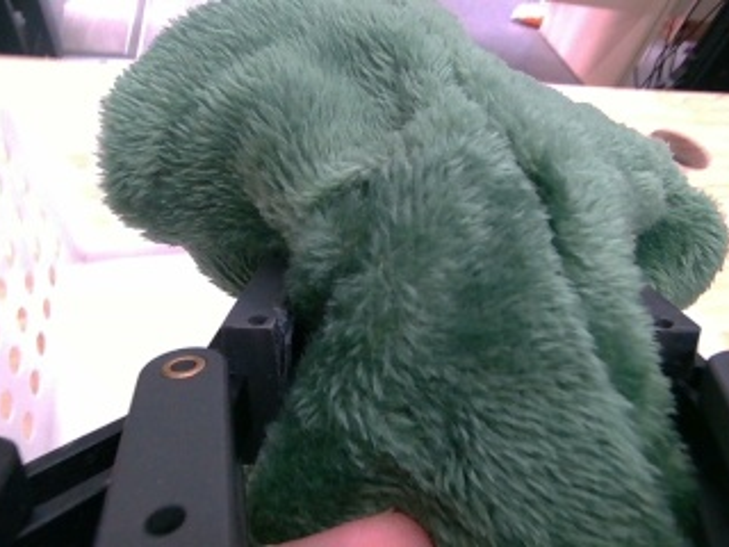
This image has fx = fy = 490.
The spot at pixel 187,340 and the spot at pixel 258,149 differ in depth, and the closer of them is the spot at pixel 258,149.
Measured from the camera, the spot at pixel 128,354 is 20.0 centimeters away.
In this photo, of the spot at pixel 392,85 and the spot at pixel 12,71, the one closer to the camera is the spot at pixel 392,85.
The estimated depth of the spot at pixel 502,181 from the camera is 7.3 centimeters.
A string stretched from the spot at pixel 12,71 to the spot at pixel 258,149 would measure 30.9 centimeters.
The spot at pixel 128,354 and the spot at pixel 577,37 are 213.6 centimeters apart.
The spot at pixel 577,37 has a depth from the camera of 187.5 centimeters.
